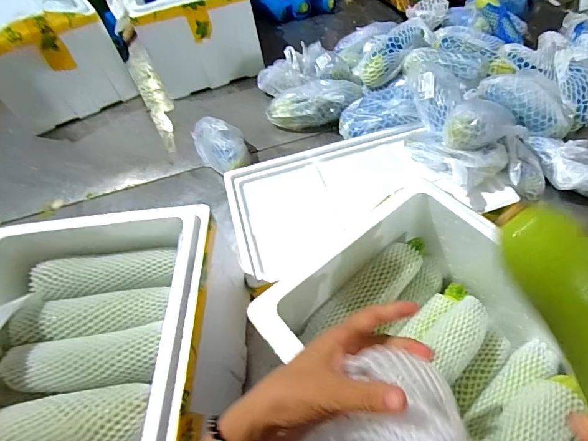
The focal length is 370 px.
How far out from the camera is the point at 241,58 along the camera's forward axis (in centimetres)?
106.6

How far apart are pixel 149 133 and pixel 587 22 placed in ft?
4.196

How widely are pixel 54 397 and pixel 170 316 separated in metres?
0.168

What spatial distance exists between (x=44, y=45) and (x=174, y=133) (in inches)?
13.17

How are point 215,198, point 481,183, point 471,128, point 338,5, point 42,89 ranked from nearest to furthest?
point 471,128 → point 481,183 → point 215,198 → point 42,89 → point 338,5

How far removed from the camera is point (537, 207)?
2.304ft

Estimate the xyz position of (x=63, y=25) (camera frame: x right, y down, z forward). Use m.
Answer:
(-0.522, -0.452, 0.930)

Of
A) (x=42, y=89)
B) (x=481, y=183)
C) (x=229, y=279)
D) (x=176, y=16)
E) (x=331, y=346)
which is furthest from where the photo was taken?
(x=42, y=89)

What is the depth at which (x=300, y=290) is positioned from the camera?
0.429 meters

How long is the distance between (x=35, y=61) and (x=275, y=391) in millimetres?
1049

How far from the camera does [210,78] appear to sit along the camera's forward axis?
1.079 meters

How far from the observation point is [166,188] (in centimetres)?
89.9

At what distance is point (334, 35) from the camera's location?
1247 millimetres

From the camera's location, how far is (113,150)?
101.9 centimetres

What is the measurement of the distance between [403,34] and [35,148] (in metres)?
0.973

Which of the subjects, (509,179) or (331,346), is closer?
(331,346)

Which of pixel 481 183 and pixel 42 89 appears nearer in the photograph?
pixel 481 183

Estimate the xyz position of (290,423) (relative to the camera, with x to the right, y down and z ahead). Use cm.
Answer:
(0.0, 14.3, 26.3)

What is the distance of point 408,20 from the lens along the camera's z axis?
105.1cm

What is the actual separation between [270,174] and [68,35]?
595mm

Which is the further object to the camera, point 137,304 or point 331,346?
point 137,304

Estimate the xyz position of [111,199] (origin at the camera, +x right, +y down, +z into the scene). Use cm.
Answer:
(-40.6, -4.9, 90.4)

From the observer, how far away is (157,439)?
1.166 ft
